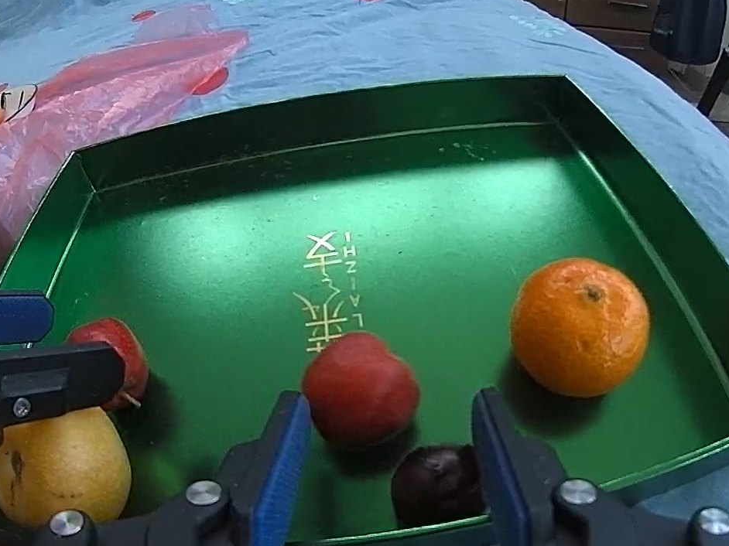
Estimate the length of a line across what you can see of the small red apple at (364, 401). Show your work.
Real size ≈ 3.2 cm
Endpoints: (334, 340), (383, 440)
Apparent size = √((383 - 334)² + (440 - 340)²) = 111 px
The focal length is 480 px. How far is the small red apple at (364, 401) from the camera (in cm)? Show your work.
Depth = focal length · real size / apparent size = 480 · 3.2 / 111 = 13.8 cm
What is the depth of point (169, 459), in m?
0.139
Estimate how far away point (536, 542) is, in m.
0.068
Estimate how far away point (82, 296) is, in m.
0.194
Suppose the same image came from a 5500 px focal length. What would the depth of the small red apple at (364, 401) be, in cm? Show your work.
Depth = focal length · real size / apparent size = 5500 · 3.2 / 111 = 158.6 cm
